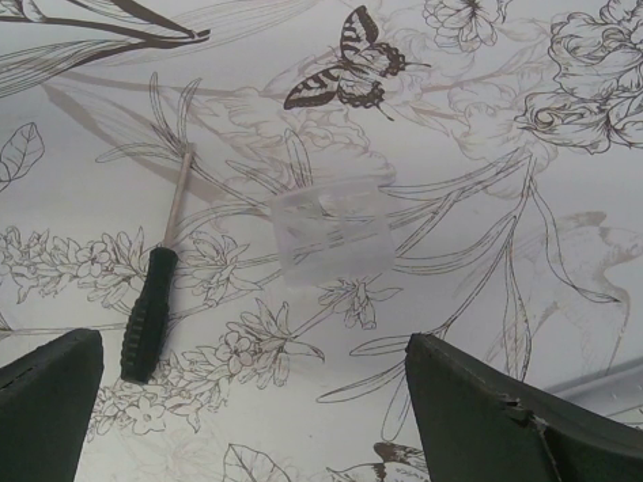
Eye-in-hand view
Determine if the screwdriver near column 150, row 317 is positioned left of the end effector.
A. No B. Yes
B
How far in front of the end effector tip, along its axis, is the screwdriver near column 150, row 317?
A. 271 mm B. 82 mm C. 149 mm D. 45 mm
B
